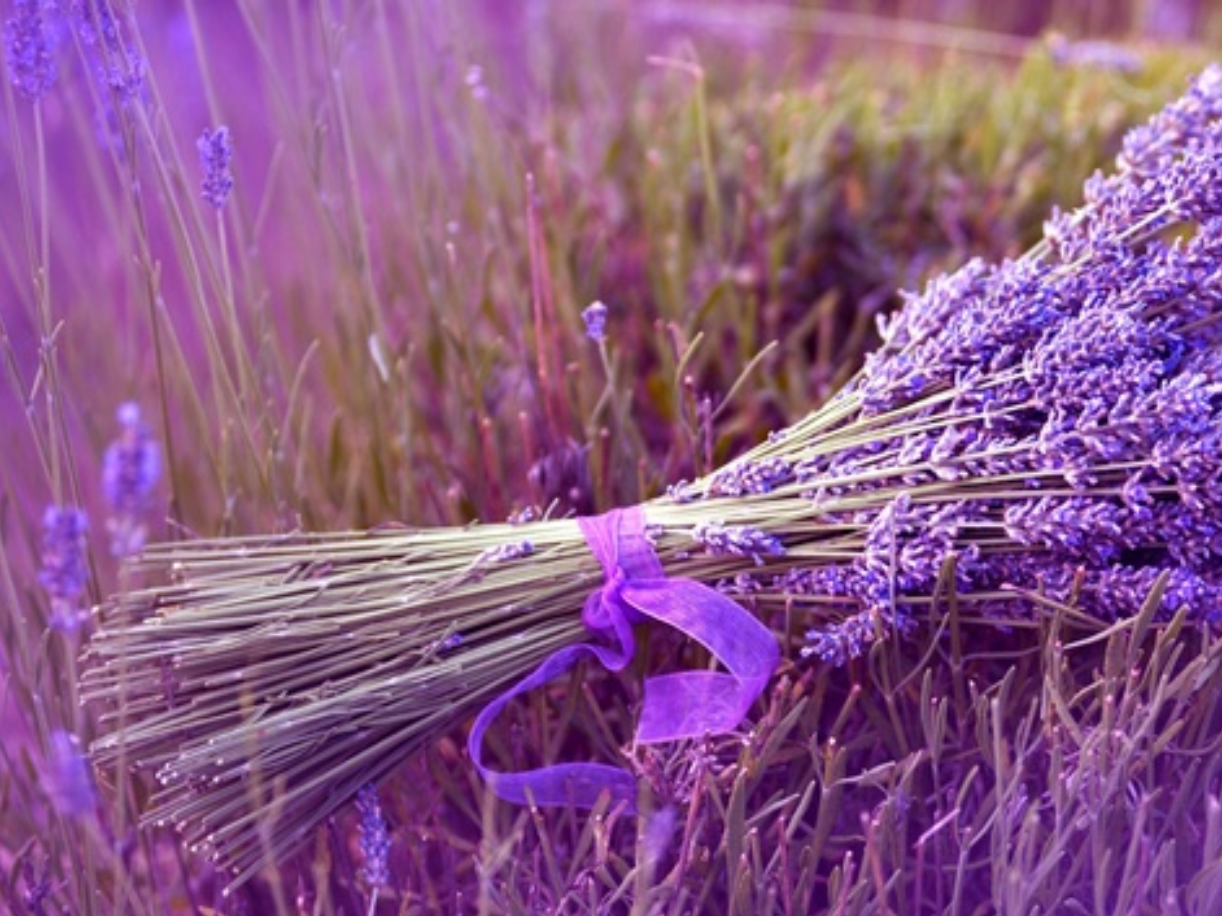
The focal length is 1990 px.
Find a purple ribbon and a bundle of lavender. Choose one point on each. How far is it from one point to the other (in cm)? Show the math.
Purple ribbon: at (662, 691), depth ≈ 55.6 cm
Bundle of lavender: at (906, 494), depth ≈ 54.9 cm
Gap across the image ≈ 8.7 cm
Depth gap = 55.6 − 54.9 = 0.7 cm
Distance = √(gap across the image² + depth gap²) = √(8.7² + 0.7²) = 8.7 cm
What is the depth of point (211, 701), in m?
0.549
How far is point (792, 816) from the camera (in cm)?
54.6
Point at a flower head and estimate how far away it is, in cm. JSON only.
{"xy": [66, 564], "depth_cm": 45.3}
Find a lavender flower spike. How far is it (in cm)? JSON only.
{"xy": [131, 481], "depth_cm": 43.7}
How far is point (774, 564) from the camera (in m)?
0.565
